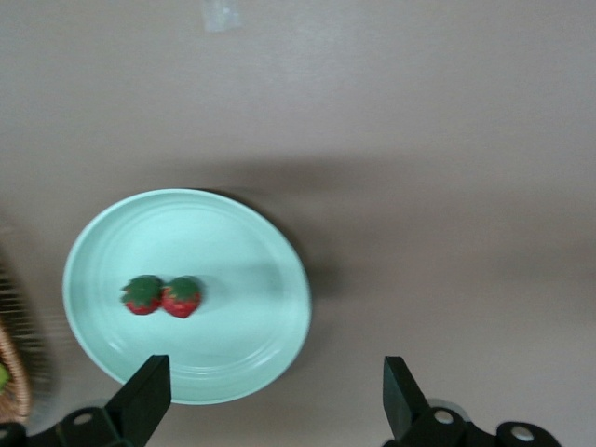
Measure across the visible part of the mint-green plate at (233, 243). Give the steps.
Real size ≈ 19.9 cm
Edges: (71, 251), (304, 339)
Apparent size = sqrt((304 - 71)^2 + (339 - 251)^2) = 249 px
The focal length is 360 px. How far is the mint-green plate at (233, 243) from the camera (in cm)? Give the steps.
Distance = focal length * real size / apparent size = 360 * 19.9 / 249 = 28.8 cm
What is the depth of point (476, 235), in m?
0.308
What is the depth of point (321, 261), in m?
0.312
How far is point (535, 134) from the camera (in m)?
0.283
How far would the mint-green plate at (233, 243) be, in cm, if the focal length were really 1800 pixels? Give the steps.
Distance = focal length * real size / apparent size = 1800 * 19.9 / 249 = 143.9 cm
